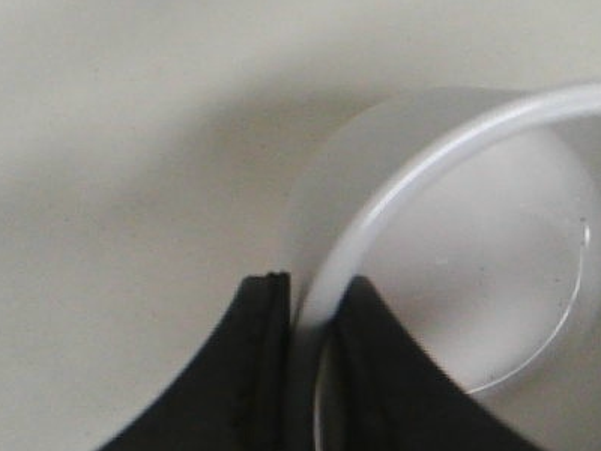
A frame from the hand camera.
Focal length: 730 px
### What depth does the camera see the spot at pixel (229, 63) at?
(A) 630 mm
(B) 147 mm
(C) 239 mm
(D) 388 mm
C

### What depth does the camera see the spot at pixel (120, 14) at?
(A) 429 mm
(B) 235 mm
B

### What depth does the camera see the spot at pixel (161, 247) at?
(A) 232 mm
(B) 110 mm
A

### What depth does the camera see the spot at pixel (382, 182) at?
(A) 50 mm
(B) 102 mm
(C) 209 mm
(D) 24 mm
B

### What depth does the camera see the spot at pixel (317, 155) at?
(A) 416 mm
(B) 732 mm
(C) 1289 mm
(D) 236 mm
D

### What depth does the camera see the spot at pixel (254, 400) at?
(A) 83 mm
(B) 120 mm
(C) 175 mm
A

